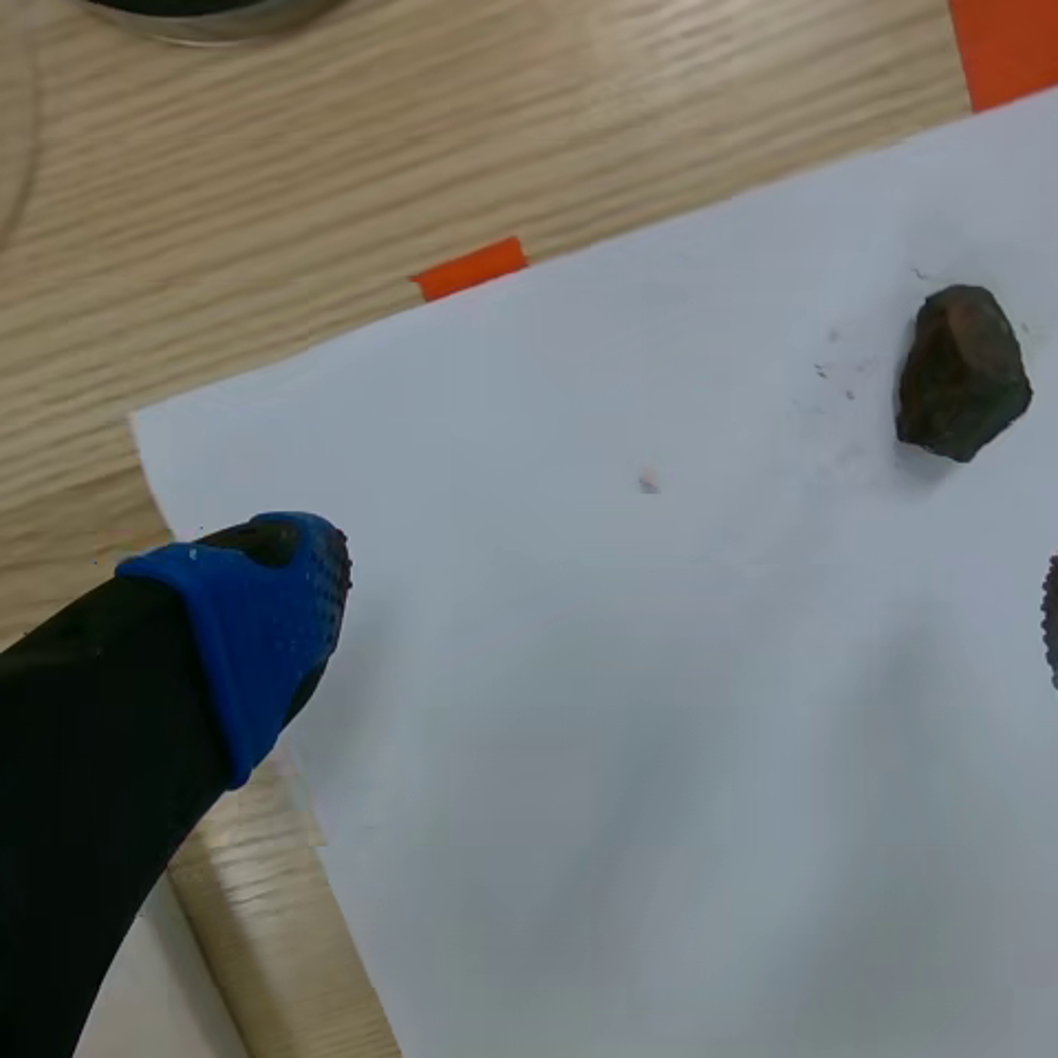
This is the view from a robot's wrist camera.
the dark stone aperture needed:
21 mm
the white paper sheet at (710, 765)/the dark stone closer to camera:
the dark stone
the white paper sheet at (710, 765)–the dark stone at (966, 391) distance:
88 mm
